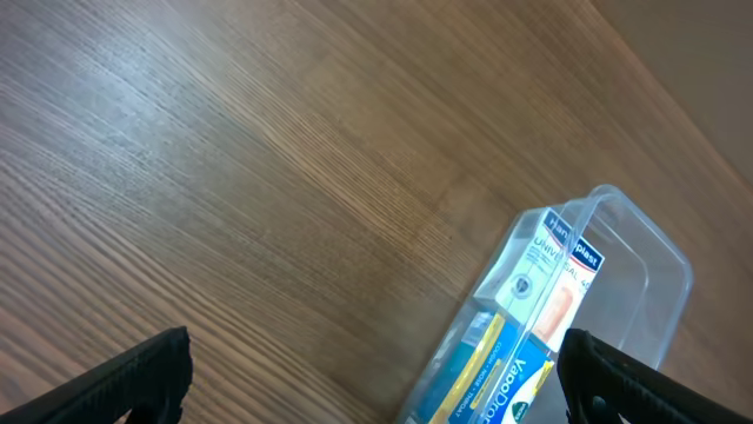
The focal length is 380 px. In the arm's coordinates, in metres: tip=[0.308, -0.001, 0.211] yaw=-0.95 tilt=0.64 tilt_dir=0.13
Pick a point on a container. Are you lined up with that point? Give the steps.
Container: at (652, 295)
Where the gripper would land, going straight down: (281, 280)
Error right in the picture: about 0.320 m
Error up in the picture: about -0.014 m
Picture right, in the arm's axes = (cos(yaw), sin(yaw)) = (cos(-0.95), sin(-0.95)) = (0.582, -0.813)
Picture up, in the arm's axes = (-sin(yaw), cos(yaw)) = (0.813, 0.582)
Move = error right * picture right + error up * picture up = 0.320 * (0.582, -0.813) + (-0.014) * (0.813, 0.582) = (0.175, -0.268) m
Target = tip + move = (0.308, -0.001) + (0.175, -0.268) = (0.483, -0.269) m
Distance to move = sqrt(0.175^2 + (-0.268)^2) = 0.320 m
Lined up (within 0.02 m)? 0.320 >= 0.02, so no
